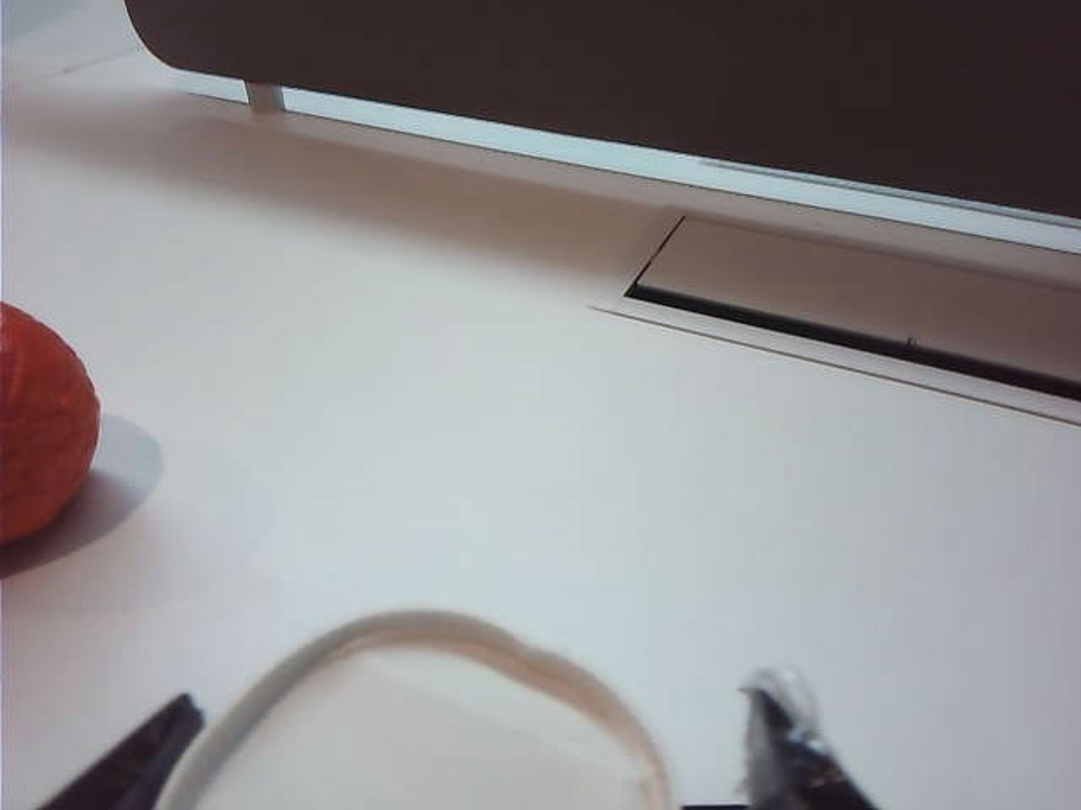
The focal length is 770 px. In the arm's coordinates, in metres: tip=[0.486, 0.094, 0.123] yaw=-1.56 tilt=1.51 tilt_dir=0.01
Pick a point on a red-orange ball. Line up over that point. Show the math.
Red-orange ball: pixel (51, 414)
Going straight down, the gripper lands: below the image
Gap right in the image ≈ -0.130 m
Gap up in the image ≈ 0.110 m
Image right, in the arm's axes = (cos(yaw), sin(yaw)) = (cos(-1.56), sin(-1.56)) = (0.011, -1.000)
Image up, in the arm's axes = (-sin(yaw), cos(yaw)) = (1.000, 0.011)
Move = gap right × image right + gap up × image up = -0.130 × (0.011, -1.000) + 0.110 × (1.000, 0.011) = (0.109, 0.131) m
Goal = tip + move = (0.486, 0.094) + (0.109, 0.131) = (0.595, 0.225) m
Distance to move = √(0.109² + 0.131²) = 0.170 m
Lined up to begin with (within 0.02 m)? 0.170 ≥ 0.02, so no
